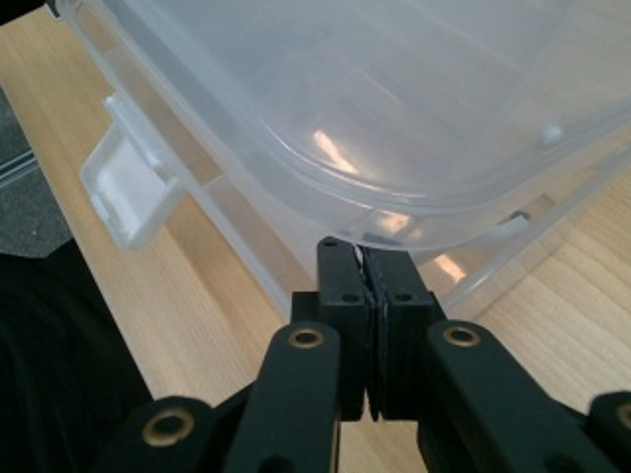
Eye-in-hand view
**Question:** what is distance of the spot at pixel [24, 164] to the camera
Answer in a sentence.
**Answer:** The camera is 127.6 centimetres from the spot at pixel [24, 164].

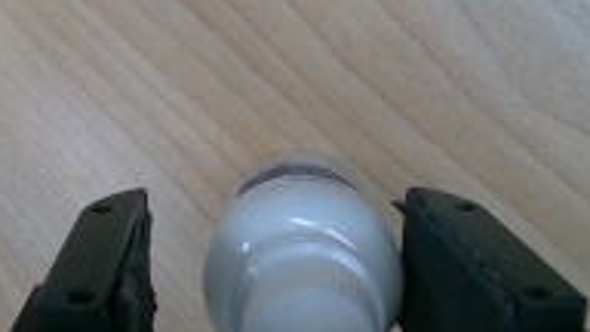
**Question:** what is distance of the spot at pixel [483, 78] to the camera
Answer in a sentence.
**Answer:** The camera is 14.6 centimetres from the spot at pixel [483, 78].

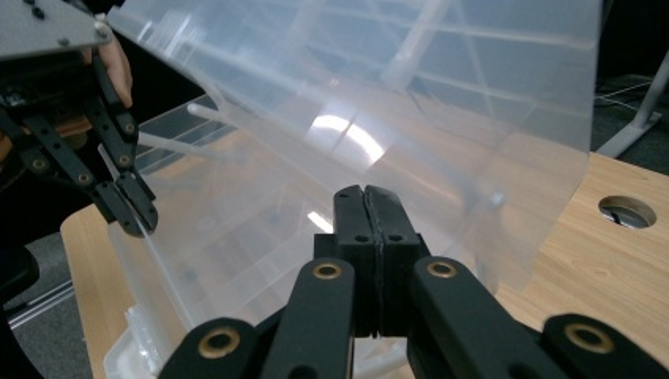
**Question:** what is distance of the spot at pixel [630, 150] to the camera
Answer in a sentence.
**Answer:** The camera is 135.6 centimetres from the spot at pixel [630, 150].

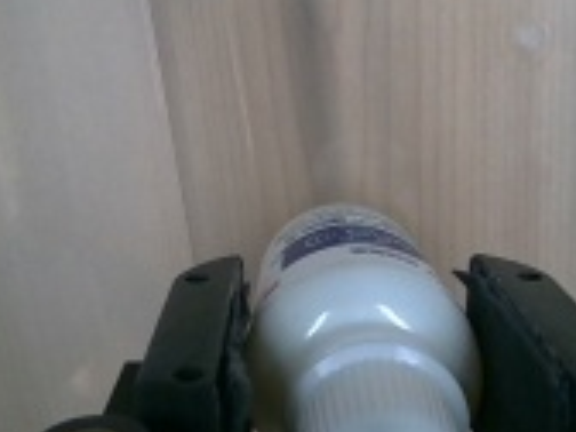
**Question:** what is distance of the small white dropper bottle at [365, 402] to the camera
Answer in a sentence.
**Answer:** The camera is 7.1 centimetres from the small white dropper bottle at [365, 402].

